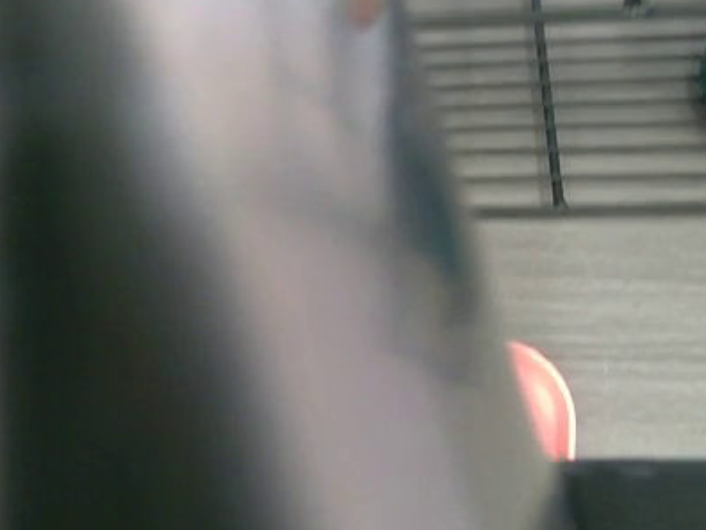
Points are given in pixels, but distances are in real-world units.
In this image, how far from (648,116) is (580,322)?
0.117m

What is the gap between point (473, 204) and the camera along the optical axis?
350 mm

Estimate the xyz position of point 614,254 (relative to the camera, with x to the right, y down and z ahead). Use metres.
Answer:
(0.122, -0.005, 0.337)

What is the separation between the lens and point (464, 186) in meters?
0.354

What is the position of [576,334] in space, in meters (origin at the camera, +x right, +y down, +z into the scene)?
(0.101, 0.032, 0.322)

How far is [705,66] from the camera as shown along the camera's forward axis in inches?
13.58

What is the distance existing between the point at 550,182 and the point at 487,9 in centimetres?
11.4

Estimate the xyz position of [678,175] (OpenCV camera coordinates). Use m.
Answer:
(0.157, -0.043, 0.348)

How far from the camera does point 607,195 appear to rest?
348 mm

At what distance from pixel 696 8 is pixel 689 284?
0.155m

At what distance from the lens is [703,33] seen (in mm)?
379

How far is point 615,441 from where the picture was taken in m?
0.302

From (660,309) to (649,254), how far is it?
0.028 m

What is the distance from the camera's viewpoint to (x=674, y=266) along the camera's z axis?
33.3 centimetres

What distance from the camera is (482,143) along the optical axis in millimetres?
363

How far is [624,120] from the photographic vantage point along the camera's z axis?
1.190ft
